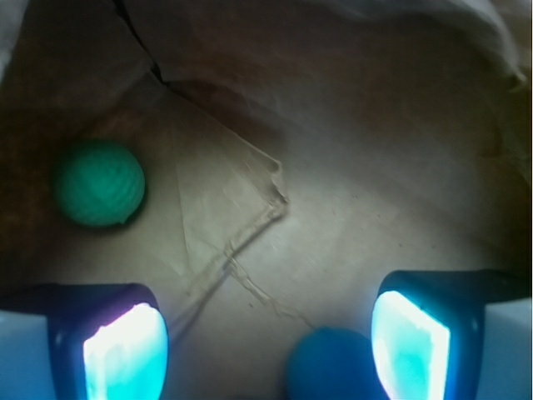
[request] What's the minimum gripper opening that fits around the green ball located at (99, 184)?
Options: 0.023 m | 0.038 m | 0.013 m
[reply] 0.038 m
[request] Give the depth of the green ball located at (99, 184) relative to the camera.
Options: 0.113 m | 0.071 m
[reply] 0.113 m
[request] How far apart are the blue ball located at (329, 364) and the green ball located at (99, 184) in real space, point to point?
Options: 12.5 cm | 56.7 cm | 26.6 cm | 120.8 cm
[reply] 12.5 cm
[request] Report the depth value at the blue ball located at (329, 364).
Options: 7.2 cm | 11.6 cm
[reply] 11.6 cm
